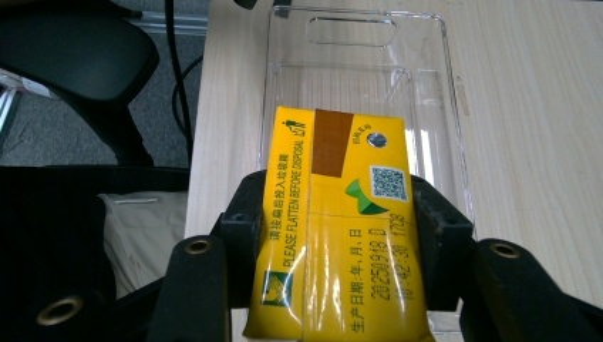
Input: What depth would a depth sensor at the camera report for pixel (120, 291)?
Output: 34.2 cm
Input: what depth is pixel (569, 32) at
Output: 38.1 cm
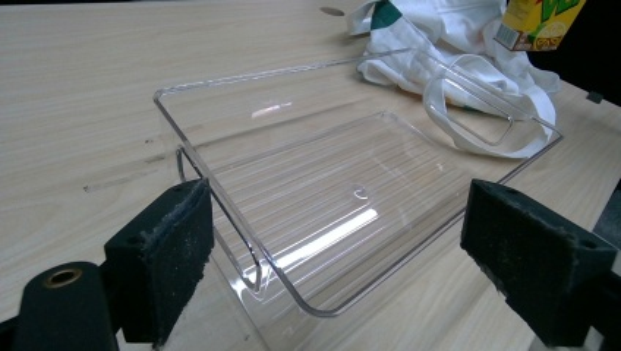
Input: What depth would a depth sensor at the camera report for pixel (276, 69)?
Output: 39.8 cm
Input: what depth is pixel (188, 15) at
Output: 46.5 cm
